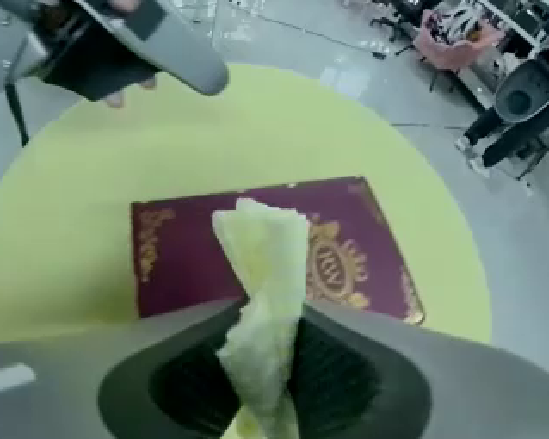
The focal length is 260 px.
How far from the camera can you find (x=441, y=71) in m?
2.426

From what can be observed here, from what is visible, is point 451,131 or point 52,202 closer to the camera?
point 52,202

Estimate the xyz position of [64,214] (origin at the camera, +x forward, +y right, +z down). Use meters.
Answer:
(0.199, -0.190, 0.003)

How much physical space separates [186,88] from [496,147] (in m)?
2.327

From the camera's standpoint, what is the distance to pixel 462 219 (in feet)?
1.166

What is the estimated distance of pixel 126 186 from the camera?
22.8 centimetres

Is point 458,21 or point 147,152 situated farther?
point 458,21

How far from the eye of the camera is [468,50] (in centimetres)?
173.2

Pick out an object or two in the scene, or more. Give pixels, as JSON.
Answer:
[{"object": "cloth", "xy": [264, 260]}]

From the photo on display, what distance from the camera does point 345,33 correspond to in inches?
83.52

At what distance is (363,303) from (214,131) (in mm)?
237

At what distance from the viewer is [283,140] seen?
310 millimetres

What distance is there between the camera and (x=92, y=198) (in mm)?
213

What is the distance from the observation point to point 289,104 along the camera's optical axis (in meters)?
0.343

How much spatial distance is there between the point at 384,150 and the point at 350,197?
0.554ft

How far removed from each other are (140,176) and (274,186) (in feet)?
0.440

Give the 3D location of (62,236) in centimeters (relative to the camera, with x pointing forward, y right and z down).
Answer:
(19.2, -18.4, 2.2)

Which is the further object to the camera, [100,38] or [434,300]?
[434,300]
